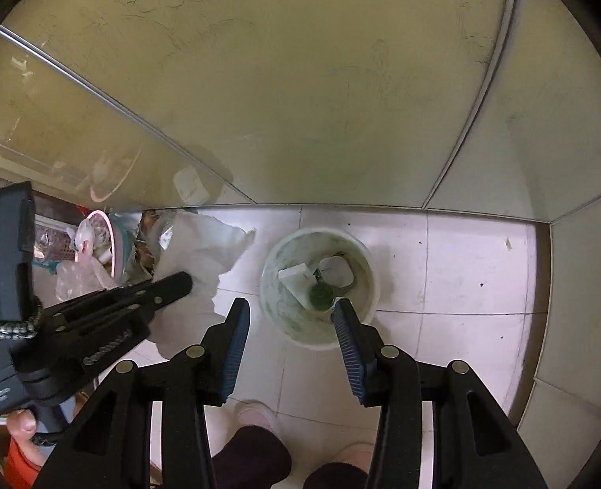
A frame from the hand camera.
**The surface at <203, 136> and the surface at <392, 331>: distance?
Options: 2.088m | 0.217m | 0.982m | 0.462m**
0.462m

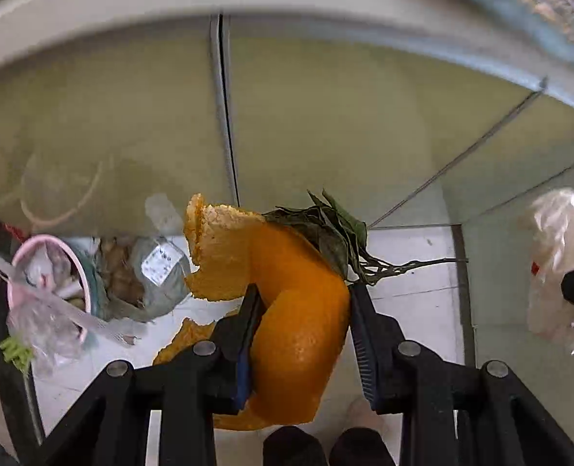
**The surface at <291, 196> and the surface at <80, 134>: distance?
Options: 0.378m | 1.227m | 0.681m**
0.378m

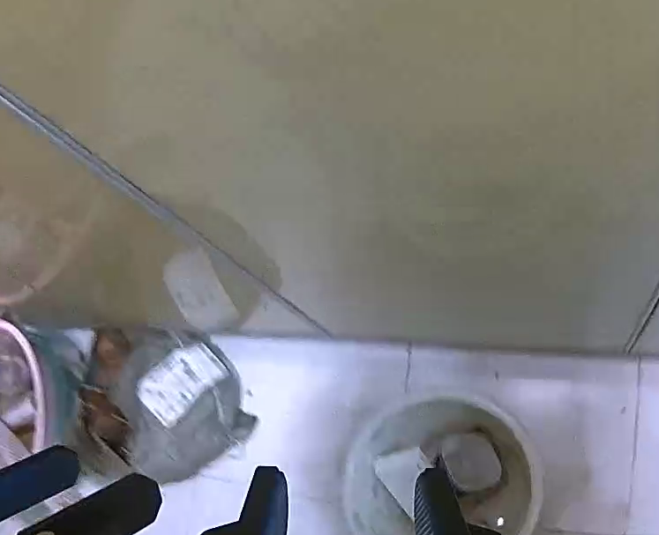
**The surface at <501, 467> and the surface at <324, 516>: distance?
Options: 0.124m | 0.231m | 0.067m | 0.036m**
0.231m

